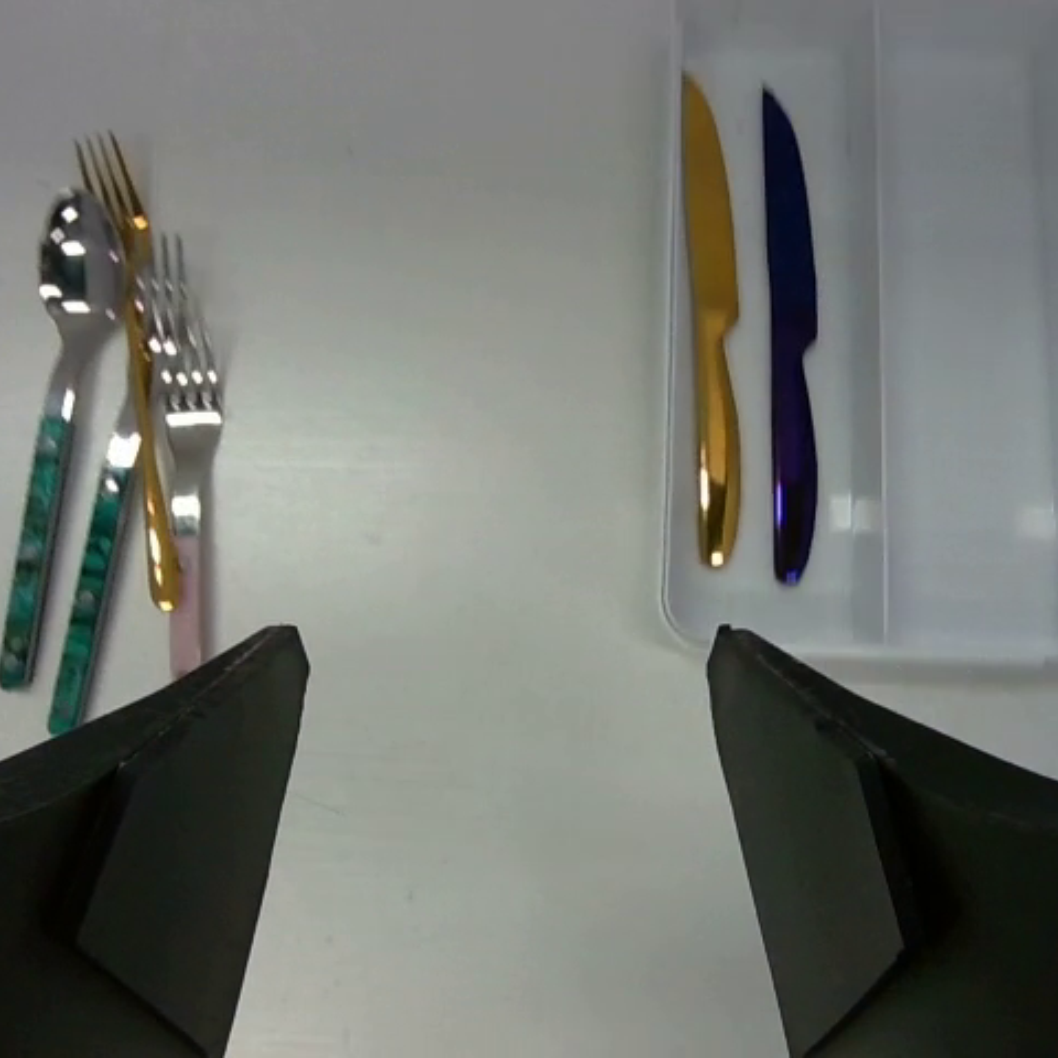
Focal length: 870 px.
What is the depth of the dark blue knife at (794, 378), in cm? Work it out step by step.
Real span ≈ 20.0 cm
Edge pixels: (786, 110), (800, 579)
Span in the image = sqrt((800 - 786)^2 + (579 - 110)^2) = 469 px
Distance = focal length * real span / span in the image = 870 * 20.0 / 469 = 37.1 cm
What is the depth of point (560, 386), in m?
0.36
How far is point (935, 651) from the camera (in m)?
0.33
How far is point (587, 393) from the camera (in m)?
0.36
